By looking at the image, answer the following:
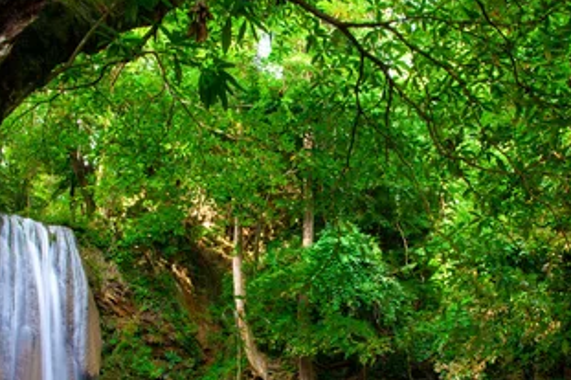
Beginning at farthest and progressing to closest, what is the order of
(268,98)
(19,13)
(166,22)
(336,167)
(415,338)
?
1. (415,338)
2. (268,98)
3. (166,22)
4. (336,167)
5. (19,13)

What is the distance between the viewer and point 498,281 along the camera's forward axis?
279cm

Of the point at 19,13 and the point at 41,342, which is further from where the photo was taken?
the point at 41,342

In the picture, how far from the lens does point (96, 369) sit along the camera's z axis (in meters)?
14.0

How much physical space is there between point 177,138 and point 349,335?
887 cm

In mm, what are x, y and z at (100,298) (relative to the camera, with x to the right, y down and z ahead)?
(-4518, 2642, 15369)

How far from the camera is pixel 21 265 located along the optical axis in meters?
13.4

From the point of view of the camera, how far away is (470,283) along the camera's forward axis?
3.03m

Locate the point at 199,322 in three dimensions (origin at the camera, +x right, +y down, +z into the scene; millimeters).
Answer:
(-2281, 3493, 16690)

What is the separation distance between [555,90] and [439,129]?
50 cm

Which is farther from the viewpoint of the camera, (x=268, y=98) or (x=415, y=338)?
(x=415, y=338)

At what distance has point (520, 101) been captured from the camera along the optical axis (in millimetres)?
2375

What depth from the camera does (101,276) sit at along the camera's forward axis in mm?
15587

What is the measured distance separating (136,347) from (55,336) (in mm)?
2325

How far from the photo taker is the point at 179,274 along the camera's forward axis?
1723cm

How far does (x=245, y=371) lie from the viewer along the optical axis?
14934 millimetres

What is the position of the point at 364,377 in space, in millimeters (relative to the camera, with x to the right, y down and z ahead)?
(1781, 4245, 14356)

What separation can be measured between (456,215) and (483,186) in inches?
217

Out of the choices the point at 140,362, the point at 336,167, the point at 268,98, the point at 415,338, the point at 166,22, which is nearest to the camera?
the point at 336,167

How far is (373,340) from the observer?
40.4 ft

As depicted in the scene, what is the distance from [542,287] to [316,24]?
5.49 feet

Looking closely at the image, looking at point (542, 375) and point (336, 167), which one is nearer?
point (336, 167)

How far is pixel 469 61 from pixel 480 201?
2.01 feet
